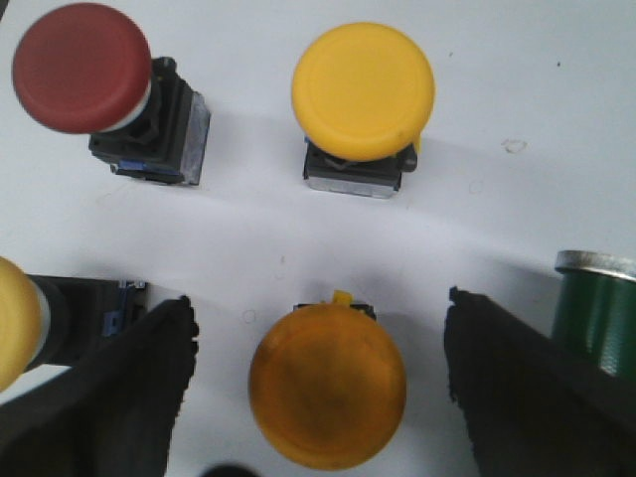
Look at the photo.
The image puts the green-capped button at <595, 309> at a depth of 12.3 centimeters.
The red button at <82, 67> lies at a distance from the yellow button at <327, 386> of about 10.6 centimeters.
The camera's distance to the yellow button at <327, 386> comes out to 11.6 centimeters.
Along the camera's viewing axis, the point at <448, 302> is 19.1 centimeters out.
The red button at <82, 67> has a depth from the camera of 13.3 centimeters.
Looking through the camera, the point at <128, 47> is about 13.4 centimeters away.
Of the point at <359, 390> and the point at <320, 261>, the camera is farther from the point at <320, 261>.
